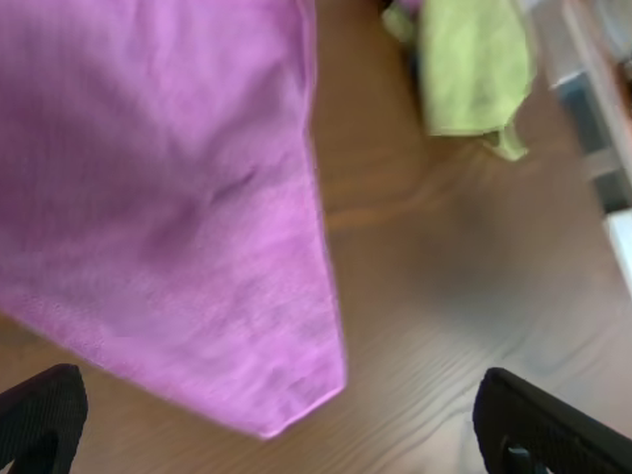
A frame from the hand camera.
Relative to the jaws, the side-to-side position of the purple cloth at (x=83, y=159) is 94 millimetres left.
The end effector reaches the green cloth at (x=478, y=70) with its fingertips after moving 203 millimetres right, 35 millimetres up and 386 millimetres forward.
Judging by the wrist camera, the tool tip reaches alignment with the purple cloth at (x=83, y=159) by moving up.
